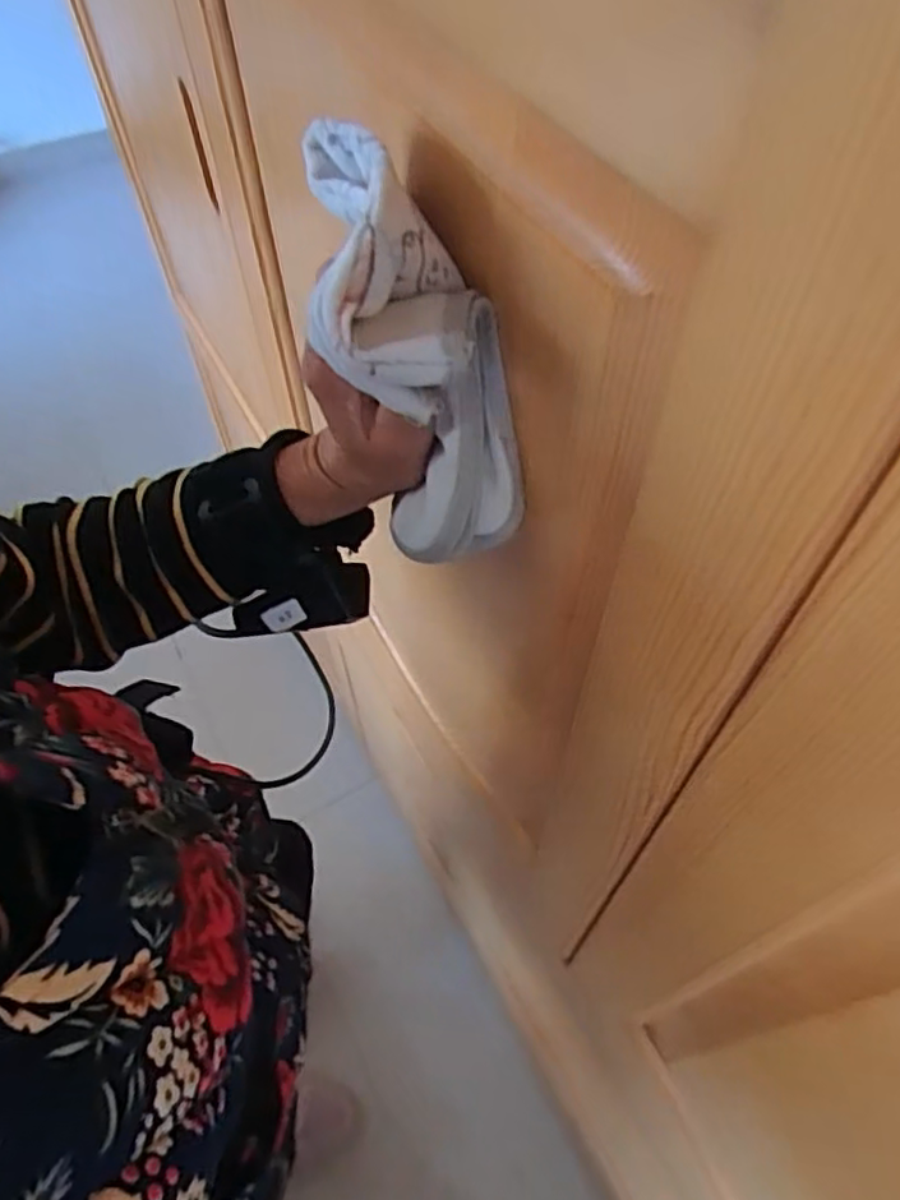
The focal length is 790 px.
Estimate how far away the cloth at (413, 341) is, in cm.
30.2
